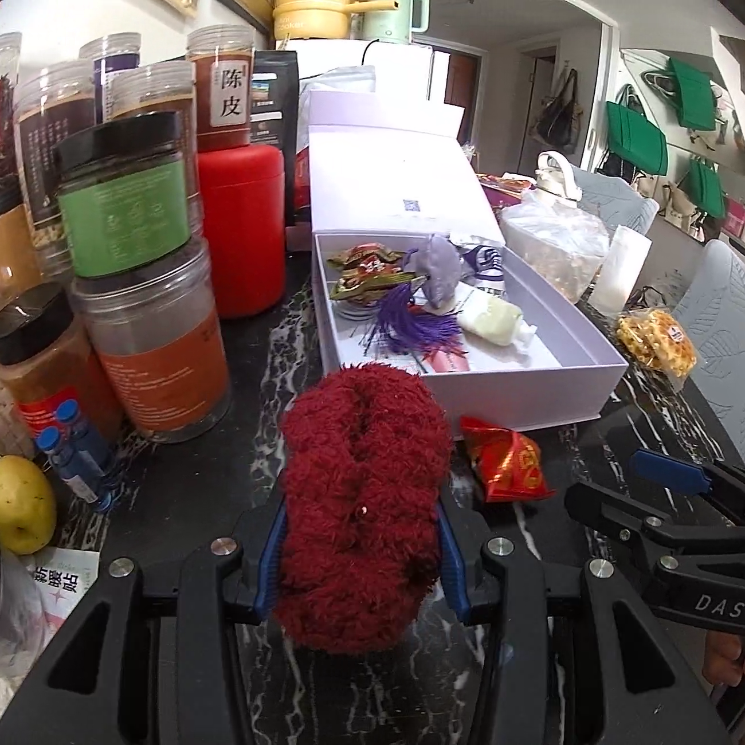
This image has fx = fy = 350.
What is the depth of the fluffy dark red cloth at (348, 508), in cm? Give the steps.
Real span ≈ 4.2 cm
Endpoints: (286, 506), (435, 511)
Span in the image = √((435 - 286)² + (511 - 506)²) = 149 px
Distance = focal length × real span / span in the image = 350 × 4.2 / 149 = 9.9 cm
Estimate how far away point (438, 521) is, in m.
0.09
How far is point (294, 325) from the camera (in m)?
0.31
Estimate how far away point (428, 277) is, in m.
0.27
